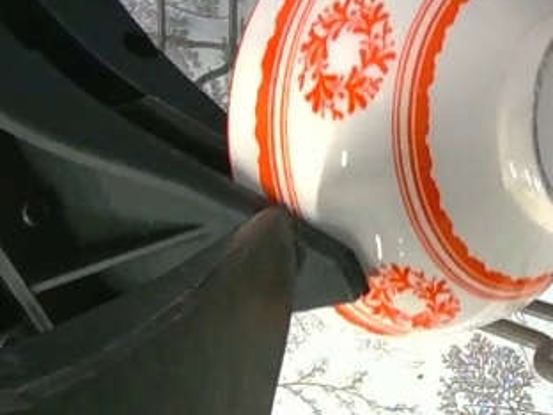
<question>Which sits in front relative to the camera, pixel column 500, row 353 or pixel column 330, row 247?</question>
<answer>pixel column 330, row 247</answer>
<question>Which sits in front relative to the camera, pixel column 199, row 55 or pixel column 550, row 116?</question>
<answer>pixel column 550, row 116</answer>
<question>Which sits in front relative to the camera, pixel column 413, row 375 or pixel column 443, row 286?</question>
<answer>pixel column 443, row 286</answer>
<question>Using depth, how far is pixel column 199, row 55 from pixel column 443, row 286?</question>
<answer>0.292 m</answer>
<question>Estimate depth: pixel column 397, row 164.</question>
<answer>0.155 m</answer>
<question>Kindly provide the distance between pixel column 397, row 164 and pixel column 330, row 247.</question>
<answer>0.023 m</answer>
